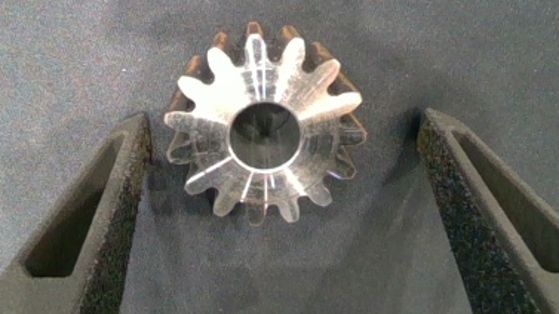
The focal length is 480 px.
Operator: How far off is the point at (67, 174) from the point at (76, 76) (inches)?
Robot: Somewhere around 1.1 inches.
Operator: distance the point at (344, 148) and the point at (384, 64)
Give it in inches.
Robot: approx 0.9 inches
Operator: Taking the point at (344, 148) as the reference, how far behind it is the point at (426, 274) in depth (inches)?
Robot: My estimate is 0.9 inches.
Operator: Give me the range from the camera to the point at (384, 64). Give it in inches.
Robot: It's about 4.6 inches away.
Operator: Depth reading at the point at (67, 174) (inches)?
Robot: Approximately 4.9 inches.
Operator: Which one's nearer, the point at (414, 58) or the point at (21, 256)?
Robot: The point at (21, 256), it seems.
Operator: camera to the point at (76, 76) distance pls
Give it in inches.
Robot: I'd estimate 4.5 inches.
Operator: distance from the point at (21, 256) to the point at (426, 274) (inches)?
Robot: roughly 4.2 inches
